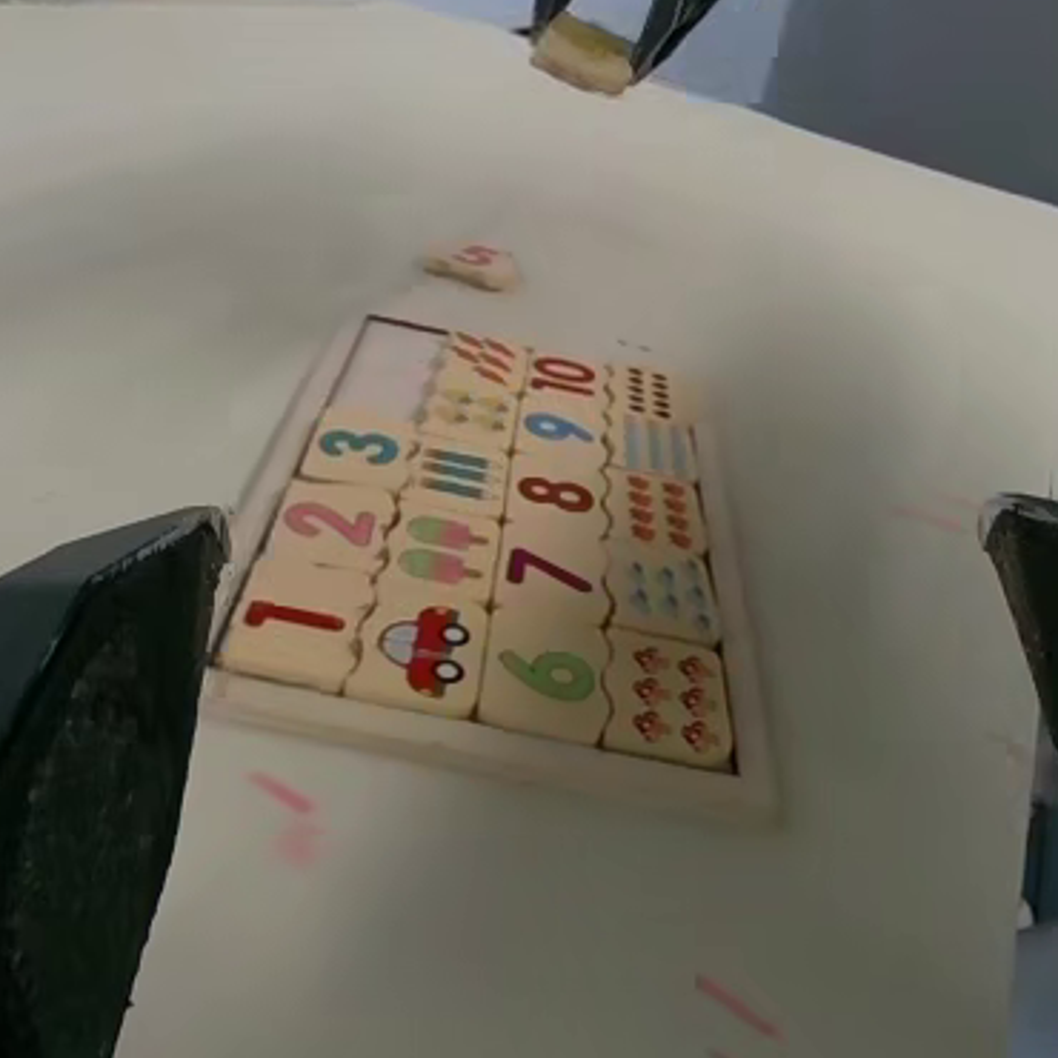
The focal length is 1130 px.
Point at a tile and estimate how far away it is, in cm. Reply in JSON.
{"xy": [327, 524], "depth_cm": 27.8}
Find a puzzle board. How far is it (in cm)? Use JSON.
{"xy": [481, 581], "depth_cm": 27.2}
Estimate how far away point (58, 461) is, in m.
0.28
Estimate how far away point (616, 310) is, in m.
0.44
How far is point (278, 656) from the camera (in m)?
0.24
